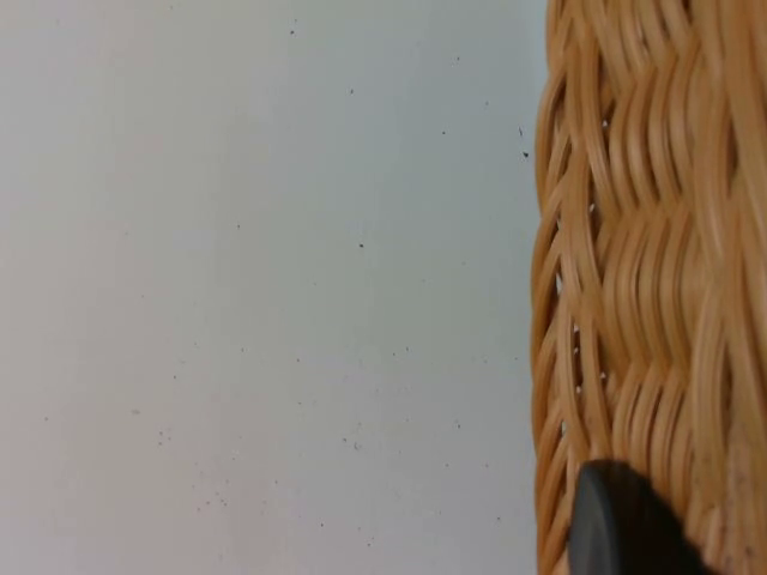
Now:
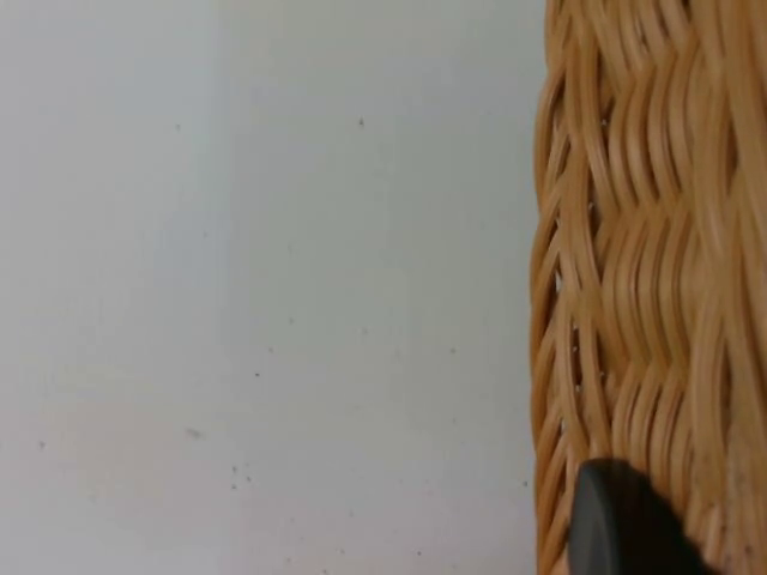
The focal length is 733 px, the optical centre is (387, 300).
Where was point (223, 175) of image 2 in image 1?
[150, 260]
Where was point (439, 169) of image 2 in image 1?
[285, 250]
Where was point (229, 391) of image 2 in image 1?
[157, 388]
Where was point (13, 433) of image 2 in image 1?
[29, 415]
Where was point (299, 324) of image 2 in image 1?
[199, 347]
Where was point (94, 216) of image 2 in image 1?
[73, 288]
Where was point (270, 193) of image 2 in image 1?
[179, 270]
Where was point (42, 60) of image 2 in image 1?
[41, 200]
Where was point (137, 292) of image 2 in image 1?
[99, 332]
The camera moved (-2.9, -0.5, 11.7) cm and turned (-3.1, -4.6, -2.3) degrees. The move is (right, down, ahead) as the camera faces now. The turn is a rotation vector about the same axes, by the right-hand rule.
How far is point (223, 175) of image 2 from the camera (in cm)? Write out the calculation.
Same point in image 1: (150, 260)
Lens distortion: small
With the camera's turn undone = (150, 260) rotated by (3.1, 4.6, 2.3) degrees = (215, 213)
Parallax in y = 213 - 175 = 38 px
Pixels from centre = 213 - 300 = -87 px
Depth = (focal length · move down - pixels from centre · move ahead) / parallax = (733 · (-0.5) - (-87) · 11.7) / 38 = (-366.5 - (-1017.9)) / 38 = 651.4 / 38 = 17.1 cm
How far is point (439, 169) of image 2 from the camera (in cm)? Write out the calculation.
Same point in image 1: (285, 250)
Lens distortion: small
With the camera's turn undone = (285, 250) rotated by (3.1, 4.6, 2.3) degrees = (347, 208)
Parallax in x = 347 - 439 = -92 px
Pixels from centre = 347 - 387 = -40 px
Depth = (focal length · move right - pixels from centre · move ahead) / parallax = (733 · (-2.9) - (-40) · 11.7) / (-92) = (-2125.7 - (-468)) / (-92) = -1657.7 / (-92) = 18.0 cm
